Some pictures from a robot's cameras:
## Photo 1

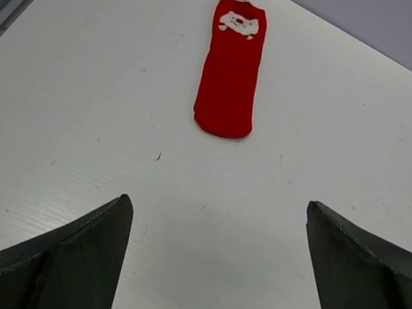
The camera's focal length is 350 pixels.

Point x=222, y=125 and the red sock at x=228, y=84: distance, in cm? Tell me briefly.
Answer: That's roughly 6.7 cm.
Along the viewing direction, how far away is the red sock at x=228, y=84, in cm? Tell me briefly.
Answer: Roughly 47.8 cm from the viewpoint.
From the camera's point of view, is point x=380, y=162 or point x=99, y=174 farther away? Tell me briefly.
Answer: Point x=380, y=162, it's more distant.
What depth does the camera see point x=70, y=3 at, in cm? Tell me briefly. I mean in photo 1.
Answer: Somewhere near 46.3 cm.
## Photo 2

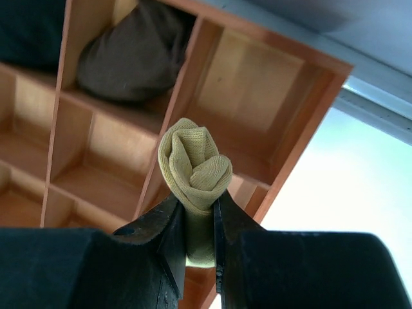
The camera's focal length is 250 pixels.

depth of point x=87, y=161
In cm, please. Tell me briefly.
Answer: Somewhere near 25.3 cm.
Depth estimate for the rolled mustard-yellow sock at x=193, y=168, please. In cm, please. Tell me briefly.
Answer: Approximately 12.5 cm.
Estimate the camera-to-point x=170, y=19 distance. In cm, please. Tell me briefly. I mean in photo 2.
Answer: 15.0 cm from the camera.
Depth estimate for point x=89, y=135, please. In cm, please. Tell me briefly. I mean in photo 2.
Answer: Around 24.2 cm.
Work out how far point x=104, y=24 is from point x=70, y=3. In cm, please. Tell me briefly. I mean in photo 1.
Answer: Approximately 5.0 cm.
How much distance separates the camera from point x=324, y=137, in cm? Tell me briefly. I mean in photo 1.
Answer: The depth is 50.1 cm.
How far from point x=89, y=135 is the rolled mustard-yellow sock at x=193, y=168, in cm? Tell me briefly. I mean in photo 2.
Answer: Roughly 16.1 cm.
